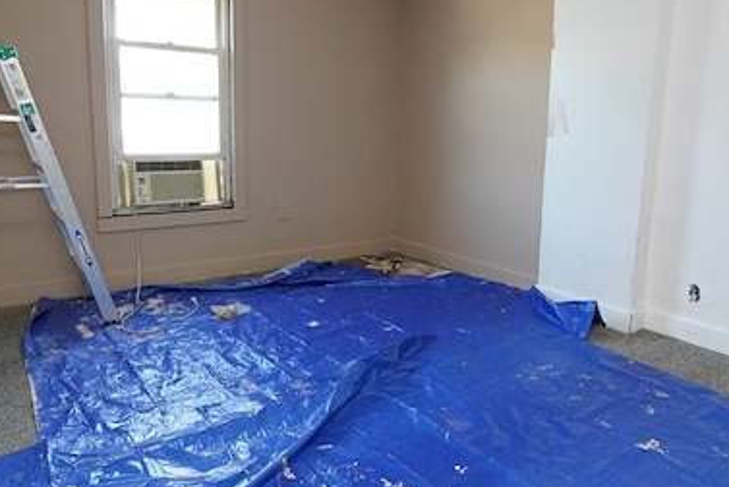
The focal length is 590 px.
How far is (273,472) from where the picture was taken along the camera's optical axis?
1928 mm

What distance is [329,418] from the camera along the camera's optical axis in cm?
224

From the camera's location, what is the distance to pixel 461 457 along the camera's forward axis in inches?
80.2

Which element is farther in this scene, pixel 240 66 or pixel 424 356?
pixel 240 66

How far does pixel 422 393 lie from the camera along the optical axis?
8.13 feet

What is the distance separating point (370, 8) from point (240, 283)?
7.85 feet

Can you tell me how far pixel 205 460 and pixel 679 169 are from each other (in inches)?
107

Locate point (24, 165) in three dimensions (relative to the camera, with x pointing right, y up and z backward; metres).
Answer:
(-1.98, 0.46, -3.51)

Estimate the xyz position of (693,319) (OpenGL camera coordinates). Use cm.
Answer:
(178, -41, -313)

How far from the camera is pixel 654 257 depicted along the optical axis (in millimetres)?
3259

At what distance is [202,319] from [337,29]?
8.06 feet

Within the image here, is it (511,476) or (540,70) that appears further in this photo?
(540,70)

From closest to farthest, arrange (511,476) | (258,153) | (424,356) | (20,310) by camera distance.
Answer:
(511,476) < (424,356) < (20,310) < (258,153)

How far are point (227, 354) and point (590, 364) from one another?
1.75 m

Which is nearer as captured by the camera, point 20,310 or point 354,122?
point 20,310

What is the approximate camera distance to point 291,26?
426 cm

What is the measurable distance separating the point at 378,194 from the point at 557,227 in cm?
181

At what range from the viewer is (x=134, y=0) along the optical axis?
374 centimetres

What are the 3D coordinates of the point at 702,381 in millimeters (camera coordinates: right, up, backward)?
(1563, -634, -2673)

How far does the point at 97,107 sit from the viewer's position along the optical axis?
12.0ft

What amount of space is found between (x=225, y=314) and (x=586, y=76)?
97.3 inches

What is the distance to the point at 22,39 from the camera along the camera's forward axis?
11.1 ft

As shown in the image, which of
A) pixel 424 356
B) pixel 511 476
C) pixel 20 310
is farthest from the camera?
pixel 20 310
